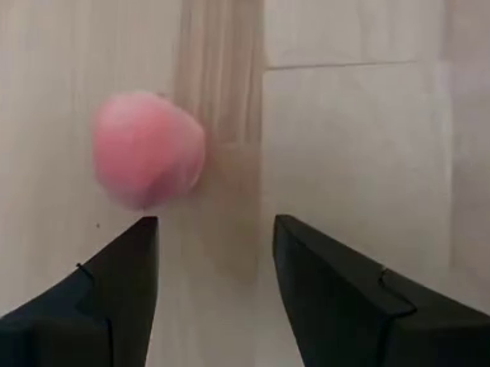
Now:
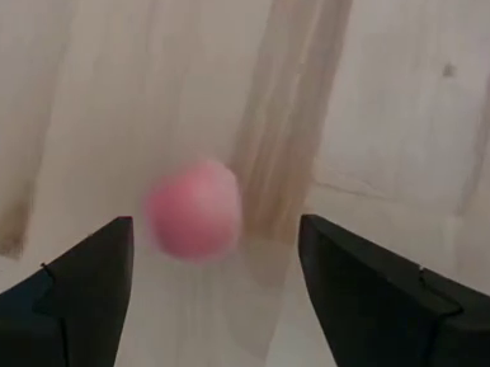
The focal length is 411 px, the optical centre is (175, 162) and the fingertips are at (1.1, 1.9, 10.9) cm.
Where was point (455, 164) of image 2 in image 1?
[424, 3]
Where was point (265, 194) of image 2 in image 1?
[219, 99]
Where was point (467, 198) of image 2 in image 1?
[450, 36]
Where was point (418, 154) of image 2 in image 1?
[378, 12]
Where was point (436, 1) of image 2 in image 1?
out of view
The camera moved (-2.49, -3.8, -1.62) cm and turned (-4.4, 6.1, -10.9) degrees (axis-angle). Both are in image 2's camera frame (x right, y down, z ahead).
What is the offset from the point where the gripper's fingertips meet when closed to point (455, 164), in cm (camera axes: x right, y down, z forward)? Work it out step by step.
In image 1: (424, 3)
Lens distortion: small
With the camera's turn undone = (424, 3) rotated by (4.4, -6.1, 10.9) degrees = (401, 22)
Parallax in y = 22 - 164 = -142 px
Pixels from centre = 22 - 162 = -140 px
Depth = (focal length × move down - pixels from centre × move ahead) / parallax = (411 × (-3.8) - (-140) × (-1.62)) / (-142) = (-1561.8 - 226.8) / (-142) = -1788.6 / (-142) = 12.6 cm
Right of the camera = (x - centre x) × depth / focal length = (455 - 175) × 12.6 / 411 = 8.6 cm
Down from the camera = (y - centre y) × depth / focal length = (164 - 162) × 12.6 / 411 = 0.1 cm
From the fingertips = (right, down, depth) - fingertips = (8.6, 0.1, 12.6) - (1.1, 1.9, 10.9) = (7.5, -1.8, 1.7) cm
If I closed now, would that point be between the fingertips? no
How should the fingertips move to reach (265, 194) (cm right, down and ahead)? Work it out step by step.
In image 1: (219, 99)
Lens distortion: small
With the camera's turn undone = (219, 99) rotated by (4.4, -6.1, 10.9) degrees = (190, 72)
Parallax in y = 72 - 194 = -122 px
Pixels from centre = 72 - 162 = -90 px
Depth = (focal length × move down - pixels from centre × move ahead) / parallax = (411 × (-3.8) - (-90) × (-1.62)) / (-122) = (-1561.8 - 145.8) / (-122) = -1707.6 / (-122) = 14.0 cm
Right of the camera = (x - centre x) × depth / focal length = (265 - 175) × 14.0 / 411 = 3.1 cm
Down from the camera = (y - centre y) × depth / focal length = (194 - 162) × 14.0 / 411 = 1.1 cm
From the fingertips = (right, down, depth) - fingertips = (3.1, 1.1, 14.0) - (1.1, 1.9, 10.9) = (2.0, -0.8, 3.1) cm
If I closed now, would that point be between the fingertips? no
